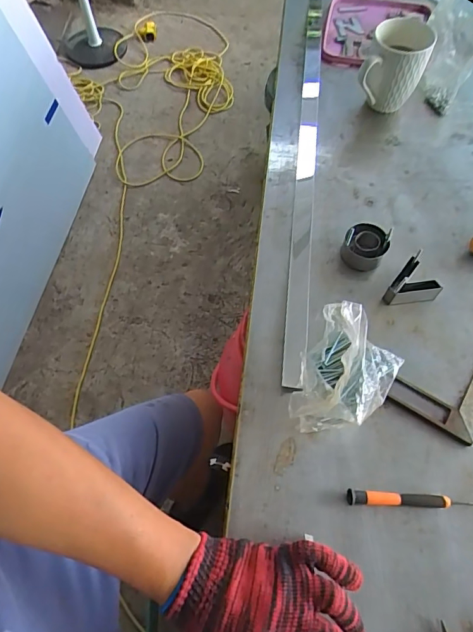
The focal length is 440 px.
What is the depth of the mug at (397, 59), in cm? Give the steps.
Edges: (416, 16), (378, 112)
Actual span ≈ 15.3 cm
Apparent span = sqrt((416 - 378)^2 + (112 - 16)^2) = 103 px
Depth = focal length * actual span / apparent span = 440 * 15.3 / 103 = 65.4 cm
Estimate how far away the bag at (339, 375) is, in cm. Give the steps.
Edges: (360, 304), (304, 432)
Actual span ≈ 14.4 cm
Apparent span = sqrt((360 - 304)^2 + (432 - 304)^2) = 140 px
Depth = focal length * actual span / apparent span = 440 * 14.4 / 140 = 45.3 cm
